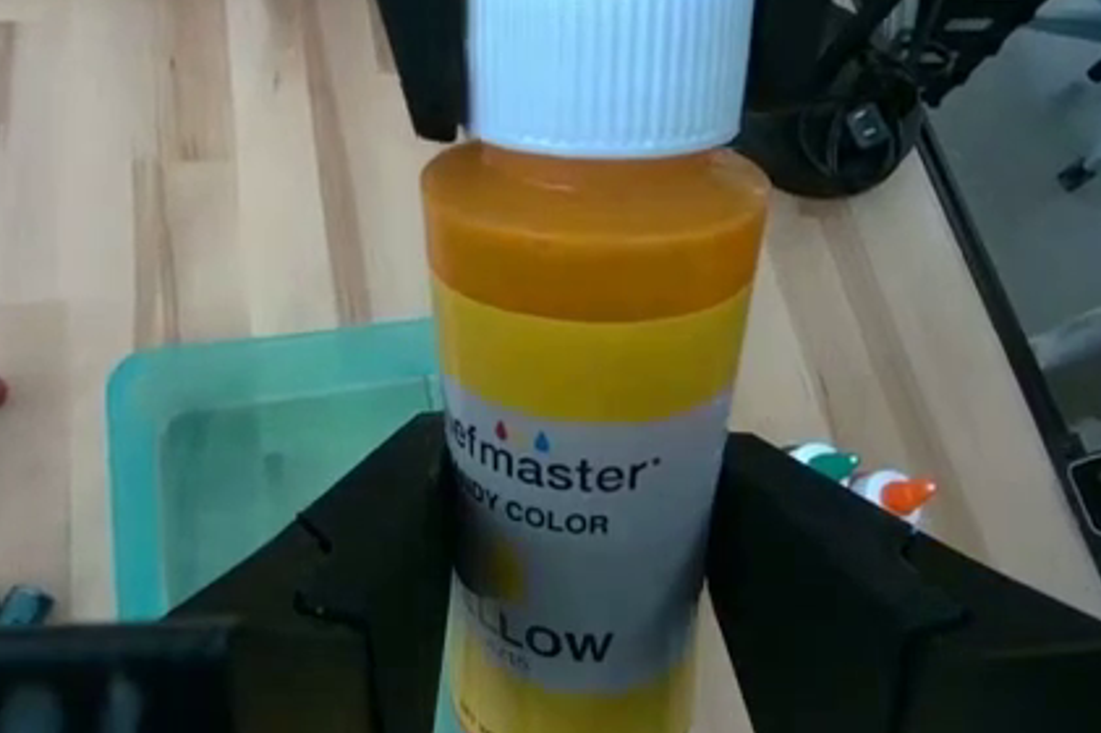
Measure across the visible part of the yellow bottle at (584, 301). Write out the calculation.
True span ≈ 2.9 cm
Edge pixels: (435, 301), (746, 301)
Span in pixels = 746 − 435 = 311 px
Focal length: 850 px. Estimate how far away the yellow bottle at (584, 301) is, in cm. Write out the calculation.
Distance from the camera = focal length × true span / span in pixels = 850 × 2.9 / 311 = 7.9 cm
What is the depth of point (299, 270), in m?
0.462
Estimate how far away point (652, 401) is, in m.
0.078
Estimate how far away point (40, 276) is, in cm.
43.4
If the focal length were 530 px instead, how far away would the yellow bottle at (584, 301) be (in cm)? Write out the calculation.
Distance from the camera = focal length × true span / span in pixels = 530 × 2.9 / 311 = 4.9 cm
